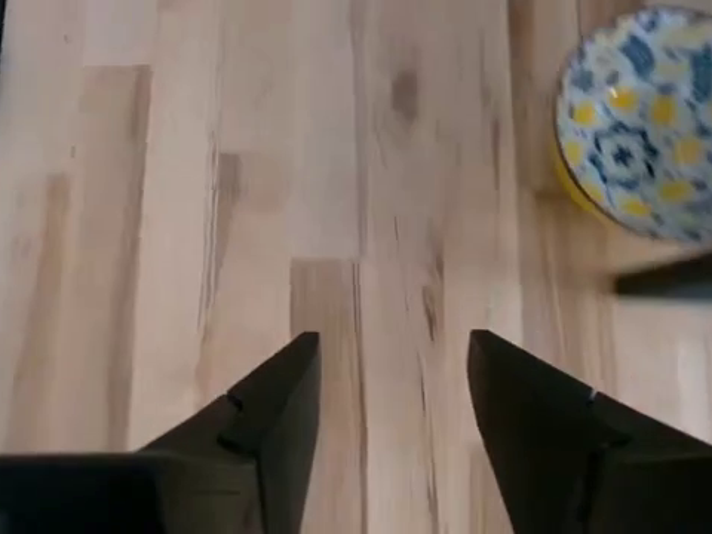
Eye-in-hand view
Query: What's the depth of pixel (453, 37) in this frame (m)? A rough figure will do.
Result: Around 0.30 m
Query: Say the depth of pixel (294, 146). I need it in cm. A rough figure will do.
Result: Around 29 cm
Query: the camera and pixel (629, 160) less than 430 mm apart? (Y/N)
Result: Y
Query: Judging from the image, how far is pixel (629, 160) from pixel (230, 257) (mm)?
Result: Around 239 mm
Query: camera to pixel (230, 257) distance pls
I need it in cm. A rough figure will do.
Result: Around 28 cm
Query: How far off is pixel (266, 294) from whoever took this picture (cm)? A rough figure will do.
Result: Around 28 cm
